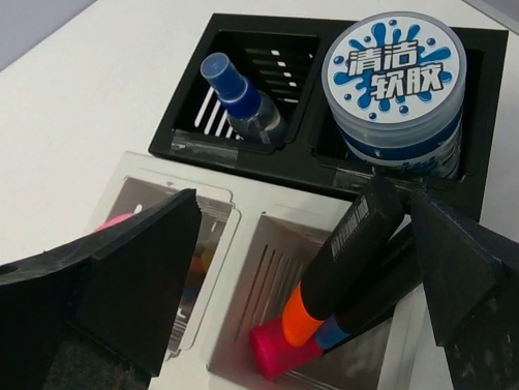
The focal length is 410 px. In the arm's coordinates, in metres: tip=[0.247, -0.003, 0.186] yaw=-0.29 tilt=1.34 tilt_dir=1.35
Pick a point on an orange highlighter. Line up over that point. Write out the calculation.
Orange highlighter: pixel (344, 261)
Spot straight below the gripper: (331, 228)
Error right in the image ≈ 0.008 m
Error up in the image ≈ -0.016 m
Image right, in the arm's axes = (cos(yaw), sin(yaw)) = (cos(-0.29), sin(-0.29)) = (0.958, -0.286)
Image up, in the arm's axes = (-sin(yaw), cos(yaw)) = (0.286, 0.958)
Move = error right × image right + error up × image up = 0.008 × (0.958, -0.286) + (-0.016) × (0.286, 0.958) = (0.003, -0.018) m
Target = tip + move = (0.247, -0.003) + (0.003, -0.018) = (0.250, -0.021) m
Distance to move = √(0.003² + (-0.018)²) = 0.018 m
Lined up already (within 0.02 m)? 0.018 < 0.02, so yes
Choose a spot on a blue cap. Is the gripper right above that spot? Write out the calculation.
Blue cap: pixel (237, 98)
Spot straight below the gripper: (331, 228)
Error right in the image ≈ -0.057 m
Error up in the image ≈ 0.082 m
Image right, in the arm's axes = (cos(yaw), sin(yaw)) = (cos(-0.29), sin(-0.29)) = (0.958, -0.286)
Image up, in the arm's axes = (-sin(yaw), cos(yaw)) = (0.286, 0.958)
Move = error right × image right + error up × image up = -0.057 × (0.958, -0.286) + 0.082 × (0.286, 0.958) = (-0.031, 0.095) m
Target = tip + move = (0.247, -0.003) + (-0.031, 0.095) = (0.216, 0.092) m
Distance to move = √((-0.031)² + 0.095²) = 0.100 m
Lined up (within 0.02 m)? 0.100 ≥ 0.02, so no
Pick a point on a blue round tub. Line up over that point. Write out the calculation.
Blue round tub: pixel (394, 90)
Spot straight below the gripper: (331, 228)
Error right in the image ≈ 0.036 m
Error up in the image ≈ 0.051 m
Image right, in the arm's axes = (cos(yaw), sin(yaw)) = (cos(-0.29), sin(-0.29)) = (0.958, -0.286)
Image up, in the arm's axes = (-sin(yaw), cos(yaw)) = (0.286, 0.958)
Move = error right × image right + error up × image up = 0.036 × (0.958, -0.286) + 0.051 × (0.286, 0.958) = (0.049, 0.039) m
Target = tip + move = (0.247, -0.003) + (0.049, 0.039) = (0.296, 0.036) m
Distance to move = √(0.049² + 0.039²) = 0.063 m
Lined up already (within 0.02 m)? 0.063 ≥ 0.02, so no
